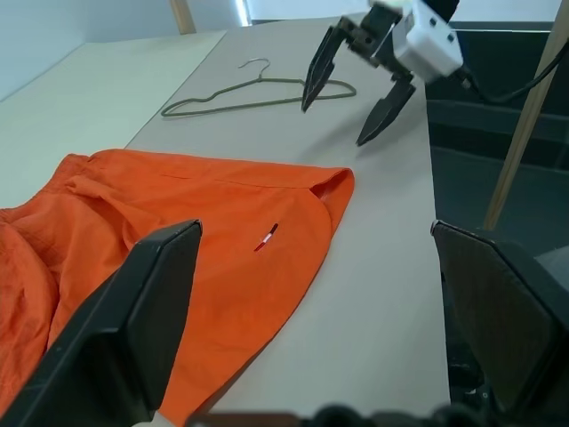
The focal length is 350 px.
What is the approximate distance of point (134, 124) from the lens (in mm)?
533

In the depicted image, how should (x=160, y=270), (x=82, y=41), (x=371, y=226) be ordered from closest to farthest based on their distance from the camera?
(x=160, y=270) → (x=371, y=226) → (x=82, y=41)

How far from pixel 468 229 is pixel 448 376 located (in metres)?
0.165

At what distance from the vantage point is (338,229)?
1.013 feet

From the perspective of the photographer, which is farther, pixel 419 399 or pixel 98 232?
pixel 98 232

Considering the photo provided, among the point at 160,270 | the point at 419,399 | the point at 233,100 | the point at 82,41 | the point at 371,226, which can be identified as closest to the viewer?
the point at 160,270

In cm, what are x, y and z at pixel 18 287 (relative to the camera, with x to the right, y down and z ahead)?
(-23.2, 6.5, 30.6)

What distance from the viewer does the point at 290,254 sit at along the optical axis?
28.5cm

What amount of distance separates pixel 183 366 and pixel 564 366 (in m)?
0.222

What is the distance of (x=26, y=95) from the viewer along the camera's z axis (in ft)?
2.348

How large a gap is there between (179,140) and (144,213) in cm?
15.5

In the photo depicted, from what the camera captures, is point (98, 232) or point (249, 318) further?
point (98, 232)

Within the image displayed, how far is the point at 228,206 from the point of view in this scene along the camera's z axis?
34.2cm

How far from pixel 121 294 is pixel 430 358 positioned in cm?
21.3

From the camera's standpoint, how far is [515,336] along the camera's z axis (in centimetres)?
6.9

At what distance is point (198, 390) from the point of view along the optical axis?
0.723 feet

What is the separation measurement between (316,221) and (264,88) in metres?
0.311

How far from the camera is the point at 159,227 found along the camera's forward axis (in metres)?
0.342

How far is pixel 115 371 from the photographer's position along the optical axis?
63mm

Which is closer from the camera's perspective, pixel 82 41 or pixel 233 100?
pixel 233 100

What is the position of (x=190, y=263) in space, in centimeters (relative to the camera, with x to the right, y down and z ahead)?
(-2.5, 1.3, 9.4)

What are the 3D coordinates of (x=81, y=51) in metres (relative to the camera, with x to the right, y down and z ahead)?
(-0.494, -0.400, 0.856)

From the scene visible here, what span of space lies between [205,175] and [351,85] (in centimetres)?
25.1
